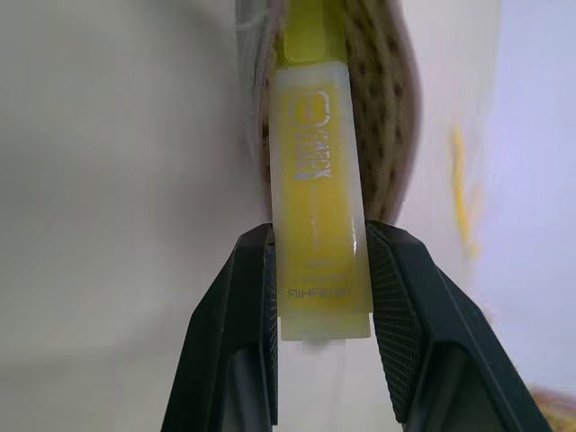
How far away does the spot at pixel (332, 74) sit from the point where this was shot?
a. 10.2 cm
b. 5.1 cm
a
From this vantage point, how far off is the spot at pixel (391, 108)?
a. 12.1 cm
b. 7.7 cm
a
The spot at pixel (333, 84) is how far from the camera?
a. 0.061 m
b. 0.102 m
b
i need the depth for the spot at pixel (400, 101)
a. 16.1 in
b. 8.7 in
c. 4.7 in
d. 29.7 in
c
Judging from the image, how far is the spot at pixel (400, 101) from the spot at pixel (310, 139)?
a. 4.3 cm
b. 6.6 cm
a
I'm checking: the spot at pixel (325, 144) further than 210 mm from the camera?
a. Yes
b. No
b
